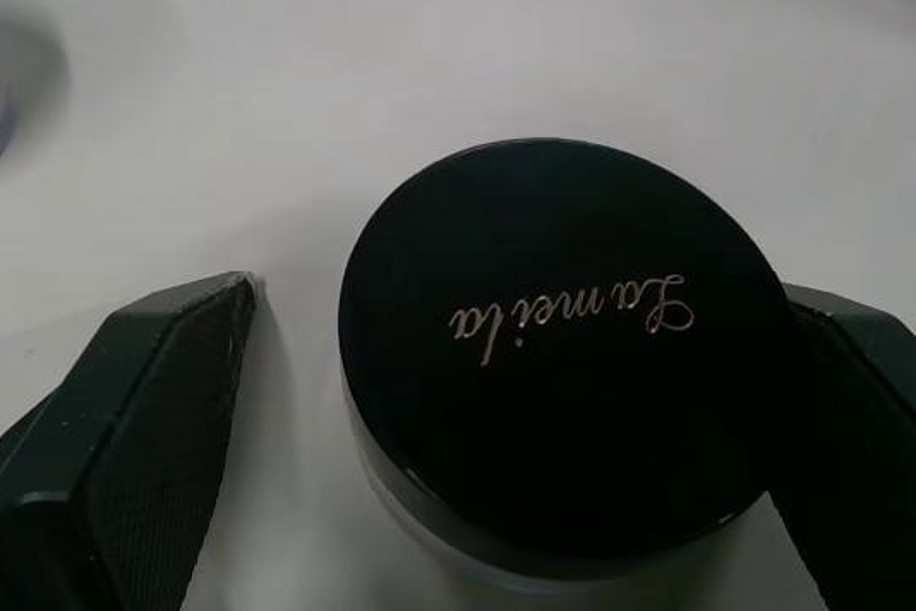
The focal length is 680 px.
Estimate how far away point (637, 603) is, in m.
0.084
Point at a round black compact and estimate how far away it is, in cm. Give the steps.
Pixel: (565, 328)
Endpoints: (522, 579), (592, 145)
Span in the image = sqrt((592 - 522)^2 + (579 - 145)^2) = 440 px
Physical span: about 5.1 cm
Distance = focal length * physical span / span in the image = 680 * 5.1 / 440 = 7.9 cm
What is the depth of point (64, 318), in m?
0.102
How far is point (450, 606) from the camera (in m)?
0.084
